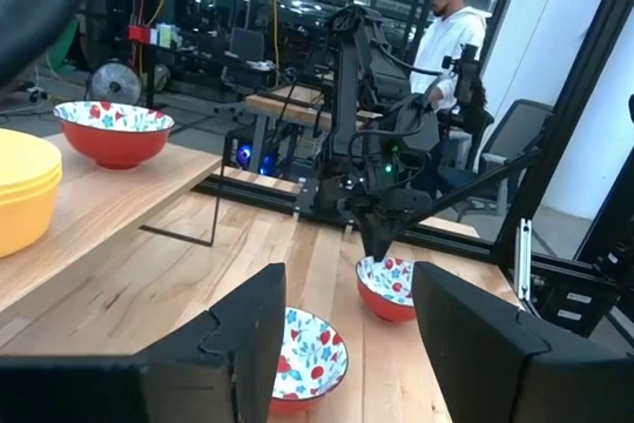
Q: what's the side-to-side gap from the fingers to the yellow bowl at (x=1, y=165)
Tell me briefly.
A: It's 22.1 cm to the left.
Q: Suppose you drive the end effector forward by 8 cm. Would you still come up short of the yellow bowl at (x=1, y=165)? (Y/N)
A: Y
